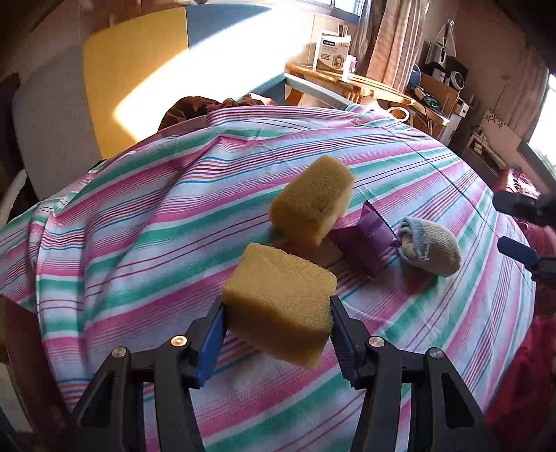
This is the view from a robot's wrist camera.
Along the camera's viewing axis, the wooden table seen at (347, 80) is 68.3 cm out.
The z-distance from the camera to the purple packet seen at (365, 239) is 17.1 cm.
The camera sees the surface at (171, 265) at a depth of 16.6 cm.
Between the rolled grey sock seen at (429, 248) and the surface at (408, 396), the one more in the foreground is the surface at (408, 396).
